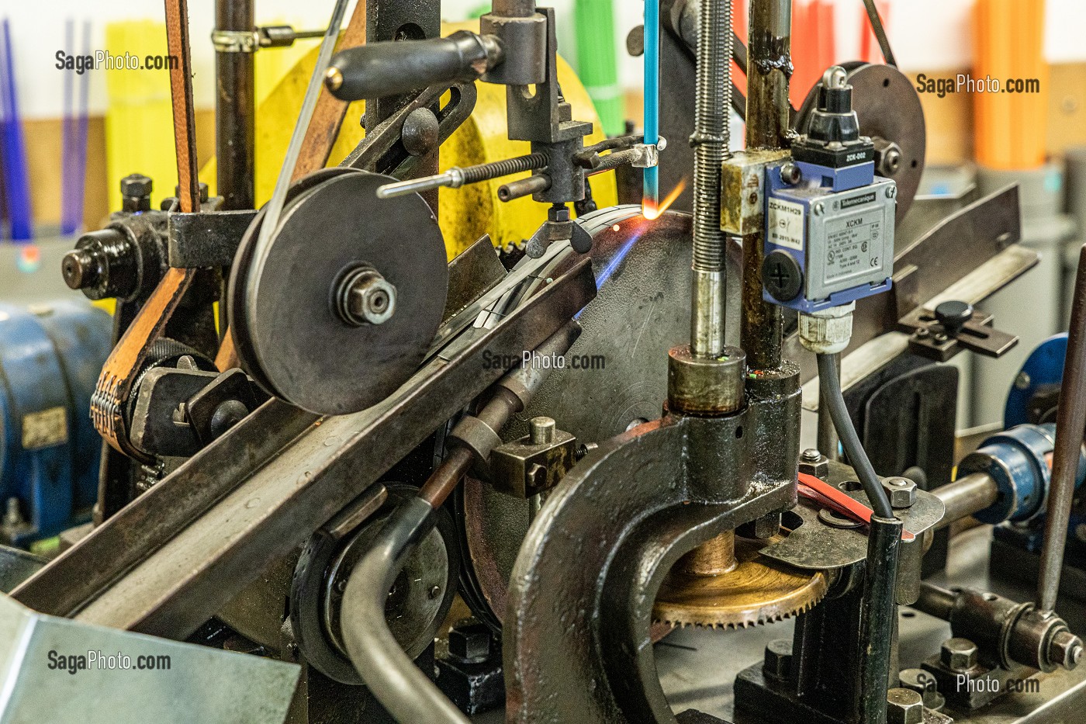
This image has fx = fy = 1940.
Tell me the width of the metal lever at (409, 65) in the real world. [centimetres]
2.1 cm
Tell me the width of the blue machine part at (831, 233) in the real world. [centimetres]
6.2 cm
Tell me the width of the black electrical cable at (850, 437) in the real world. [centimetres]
0.8 cm
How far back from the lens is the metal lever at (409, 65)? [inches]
32.7 in
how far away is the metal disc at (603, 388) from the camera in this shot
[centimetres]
100.5 cm
